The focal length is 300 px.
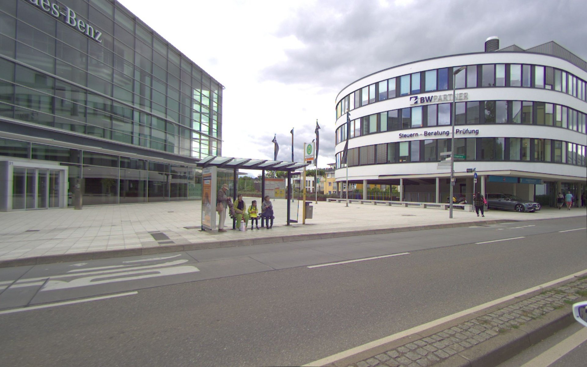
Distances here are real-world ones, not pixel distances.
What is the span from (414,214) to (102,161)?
160 feet

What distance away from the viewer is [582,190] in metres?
42.8

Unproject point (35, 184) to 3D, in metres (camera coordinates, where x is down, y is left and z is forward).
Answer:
(-0.08, 16.25, 18.76)

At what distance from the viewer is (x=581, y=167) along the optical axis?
3534 cm

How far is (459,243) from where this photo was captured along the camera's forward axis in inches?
340

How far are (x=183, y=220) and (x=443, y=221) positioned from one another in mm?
12384

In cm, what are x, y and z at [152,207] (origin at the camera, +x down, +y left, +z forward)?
(150, 1030, 2170)

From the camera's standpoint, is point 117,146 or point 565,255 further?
point 117,146

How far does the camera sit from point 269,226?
11.7 metres

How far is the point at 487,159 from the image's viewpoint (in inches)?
1221

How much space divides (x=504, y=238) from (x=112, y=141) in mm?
27684

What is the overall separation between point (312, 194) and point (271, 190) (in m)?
29.2

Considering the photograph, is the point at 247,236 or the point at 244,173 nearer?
the point at 247,236

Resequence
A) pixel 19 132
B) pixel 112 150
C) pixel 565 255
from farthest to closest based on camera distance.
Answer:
pixel 112 150 → pixel 19 132 → pixel 565 255

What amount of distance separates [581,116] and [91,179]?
75.3 metres

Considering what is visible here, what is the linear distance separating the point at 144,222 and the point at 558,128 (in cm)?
4027

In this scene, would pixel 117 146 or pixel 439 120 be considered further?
pixel 439 120

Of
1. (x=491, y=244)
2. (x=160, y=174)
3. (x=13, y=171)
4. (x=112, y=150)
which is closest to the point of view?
(x=491, y=244)

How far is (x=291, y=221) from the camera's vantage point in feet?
45.0

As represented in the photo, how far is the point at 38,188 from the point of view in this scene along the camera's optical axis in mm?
20617

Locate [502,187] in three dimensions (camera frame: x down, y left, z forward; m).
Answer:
(0.20, -22.74, 33.12)

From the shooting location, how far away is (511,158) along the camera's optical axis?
102 ft

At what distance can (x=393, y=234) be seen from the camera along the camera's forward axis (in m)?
10.7
